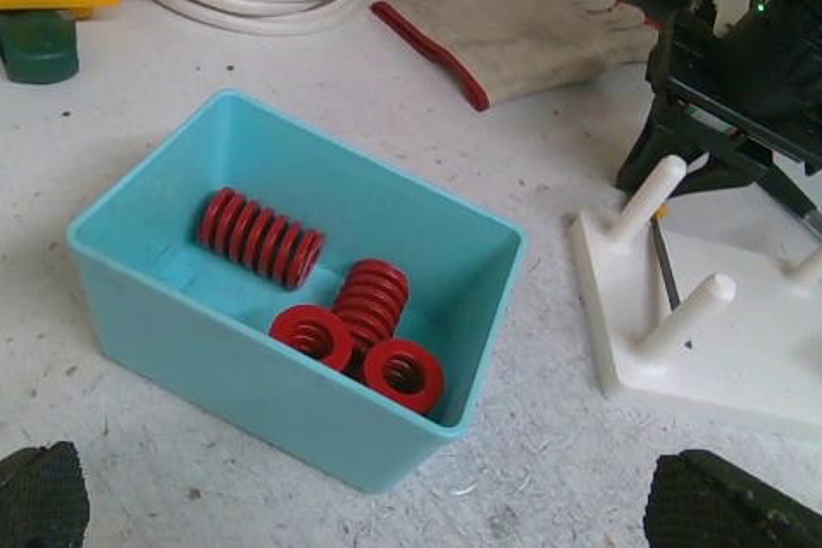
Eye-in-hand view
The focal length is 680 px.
- the red spring at (245,231) max extent: 0.054 m.
- the red spring at (245,231) to the teal bin at (183,317) straight line: 0.086 m.
- the teal bin at (183,317)/the red spring at (245,231) closer to camera: The teal bin.
- breadth of the red spring at (245,231): 0.028 m.
